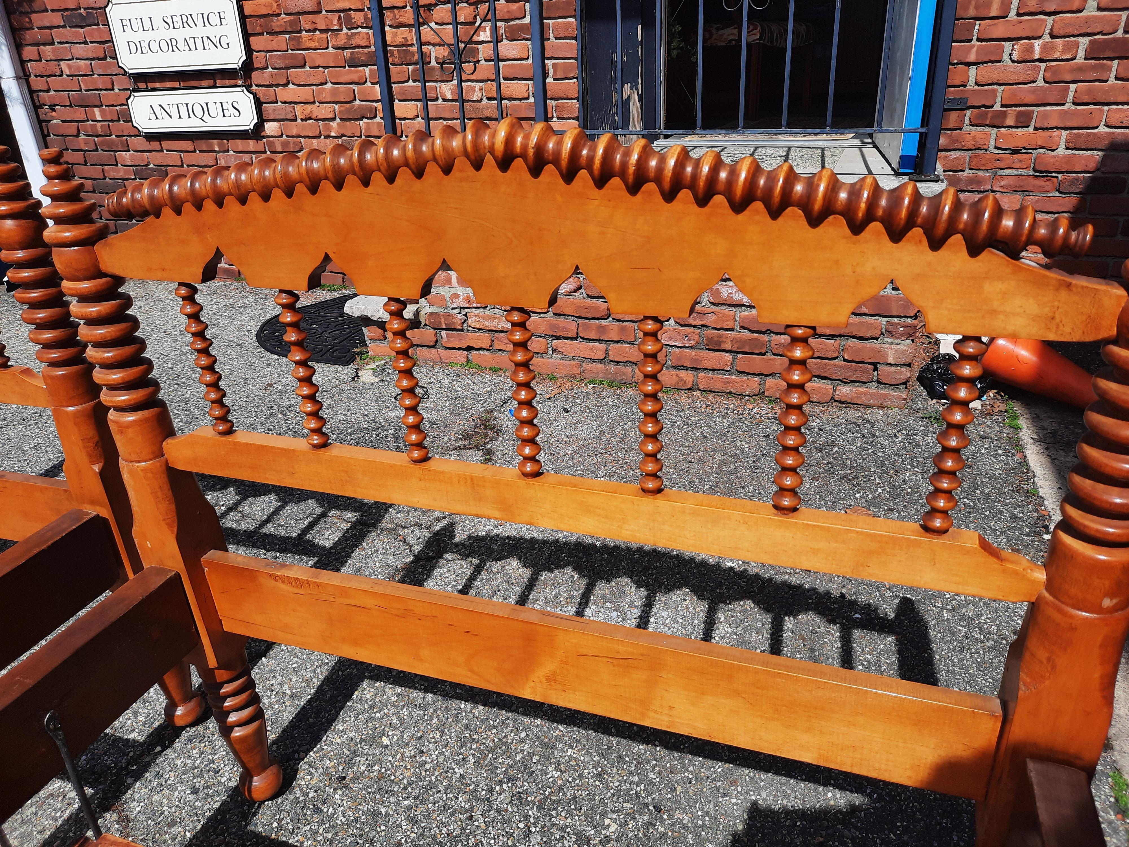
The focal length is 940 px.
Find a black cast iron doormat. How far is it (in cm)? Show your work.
Position in the image: (320, 332)
Edges: (255, 336), (364, 330)
Apparent span = √((364 − 255)² + (336 − 330)²) = 109 px
Physical span ≈ 33.7 cm
Depth = focal length × physical span / apparent span = 940 × 33.7 / 109 = 290.6 cm
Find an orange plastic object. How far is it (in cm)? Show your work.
Position in the image: (1039, 371)
Edges: (988, 349), (1096, 395)
Apparent span = √((1096 − 988)² + (395 − 349)²) = 117 px
Physical span ≈ 27.2 cm
Depth = focal length × physical span / apparent span = 940 × 27.2 / 117 = 218.5 cm
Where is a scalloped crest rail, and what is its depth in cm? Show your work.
Position in the image: (612, 235)
Edges: (114, 203), (1118, 290)
Apparent span = √((1118 − 114)² + (290 − 203)²) = 1008 px
Physical span ≈ 103.0 cm
Depth = focal length × physical span / apparent span = 940 × 103.0 / 1008 = 96.1 cm
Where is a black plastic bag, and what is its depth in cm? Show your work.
Position in the image: (945, 377)
Edges: (918, 373), (990, 385)
Apparent span = √((990 − 918)² + (385 − 373)²) = 73 px
Physical span ≈ 17.5 cm
Depth = focal length × physical span / apparent span = 940 × 17.5 / 73 = 225.3 cm
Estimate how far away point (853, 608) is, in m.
1.586
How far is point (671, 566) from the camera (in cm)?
171.8
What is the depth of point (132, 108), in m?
3.298
